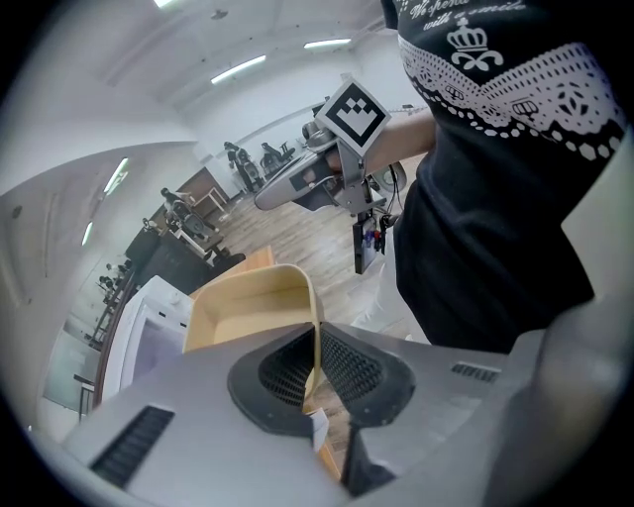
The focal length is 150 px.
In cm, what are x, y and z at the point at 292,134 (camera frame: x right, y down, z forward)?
(-68.0, -356.2, 380.3)

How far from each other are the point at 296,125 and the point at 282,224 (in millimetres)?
3693

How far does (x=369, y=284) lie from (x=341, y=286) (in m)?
0.223

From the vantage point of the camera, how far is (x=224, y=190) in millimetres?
4040

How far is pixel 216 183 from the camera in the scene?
3.825 metres

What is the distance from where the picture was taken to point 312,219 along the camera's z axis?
76.94 inches

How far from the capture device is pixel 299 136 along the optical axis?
3903mm

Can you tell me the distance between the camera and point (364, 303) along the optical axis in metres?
1.041

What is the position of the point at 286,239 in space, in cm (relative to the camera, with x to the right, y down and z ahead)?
(-36.8, -17.0, 190.4)

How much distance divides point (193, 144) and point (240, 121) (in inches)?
55.73

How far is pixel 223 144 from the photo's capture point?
330.3 centimetres

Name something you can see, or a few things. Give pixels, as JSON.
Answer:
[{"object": "white crown emblem", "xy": [475, 52]}]

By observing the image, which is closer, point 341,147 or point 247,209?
point 341,147

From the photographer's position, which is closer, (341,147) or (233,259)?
(341,147)

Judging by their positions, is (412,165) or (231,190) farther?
(231,190)

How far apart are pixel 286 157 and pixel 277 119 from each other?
119.2cm

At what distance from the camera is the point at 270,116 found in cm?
330.5

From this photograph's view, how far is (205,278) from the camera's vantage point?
1259 millimetres
